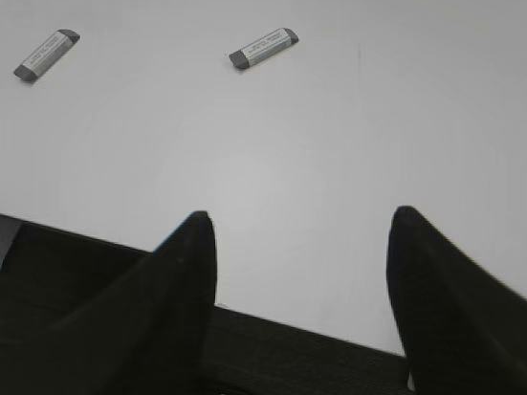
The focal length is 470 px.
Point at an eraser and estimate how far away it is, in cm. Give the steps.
Position in the image: (281, 38)
Edges: (233, 64), (293, 32)
Apparent span = √((293 - 233)² + (64 - 32)²) = 68 px
Physical span ≈ 6.0 cm
Depth = focal length · physical span / apparent span = 470 · 6.0 / 68 = 41.5 cm
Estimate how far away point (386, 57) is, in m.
0.410
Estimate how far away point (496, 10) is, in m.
0.429
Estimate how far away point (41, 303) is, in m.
1.043
